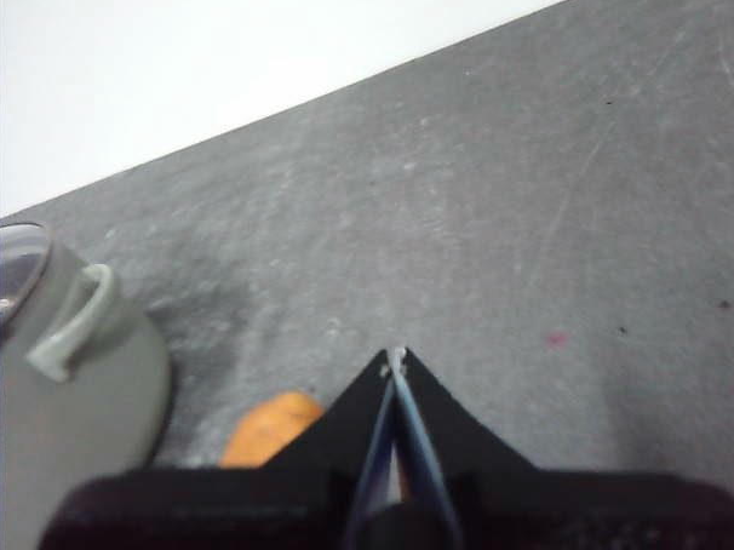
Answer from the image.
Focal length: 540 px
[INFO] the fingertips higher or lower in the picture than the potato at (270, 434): Higher.
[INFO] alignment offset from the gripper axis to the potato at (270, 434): Left by 61 mm, down by 106 mm.
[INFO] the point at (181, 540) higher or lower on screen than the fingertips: Lower.
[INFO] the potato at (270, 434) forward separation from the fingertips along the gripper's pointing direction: 105 mm.
